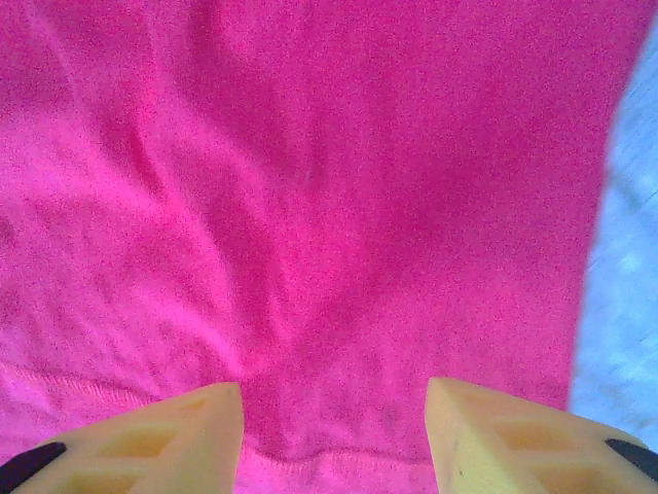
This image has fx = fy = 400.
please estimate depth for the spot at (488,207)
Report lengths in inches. Approx. 6.2 in
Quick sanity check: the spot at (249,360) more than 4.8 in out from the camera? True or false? True
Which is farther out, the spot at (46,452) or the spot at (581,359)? The spot at (581,359)
